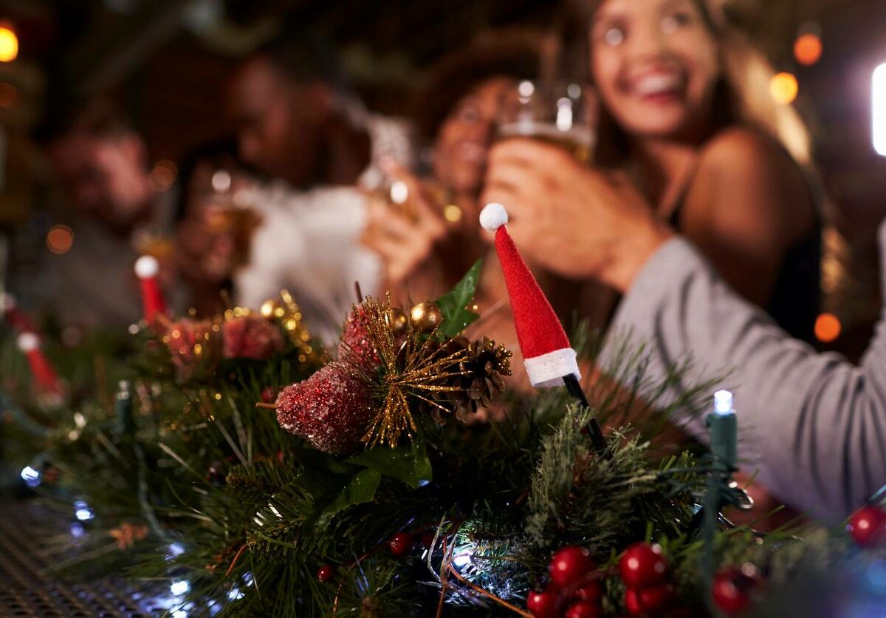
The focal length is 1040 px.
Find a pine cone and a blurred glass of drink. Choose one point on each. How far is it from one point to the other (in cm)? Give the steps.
Pine cone: at (471, 377), depth ≈ 51.0 cm
Blurred glass of drink: at (551, 116), depth ≈ 86.3 cm
Gap in the image plane ≈ 20.7 cm
Depth gap = 86.3 − 51.0 = 35.3 cm
Distance = √(gap in the image plane² + depth gap²) = √(20.7² + 35.3²) = 40.9 cm
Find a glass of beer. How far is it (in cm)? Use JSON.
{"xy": [231, 212], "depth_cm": 134.2}
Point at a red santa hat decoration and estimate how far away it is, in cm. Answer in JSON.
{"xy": [537, 323], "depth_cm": 49.1}
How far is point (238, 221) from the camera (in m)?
1.354
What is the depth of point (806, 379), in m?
0.680
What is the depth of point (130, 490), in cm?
68.5
